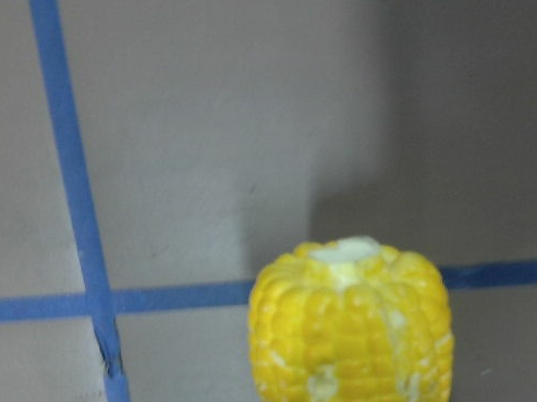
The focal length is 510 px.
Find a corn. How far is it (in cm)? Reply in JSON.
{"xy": [350, 315], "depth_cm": 11.5}
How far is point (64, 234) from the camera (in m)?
0.201
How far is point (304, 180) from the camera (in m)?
0.194
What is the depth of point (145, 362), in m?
0.216
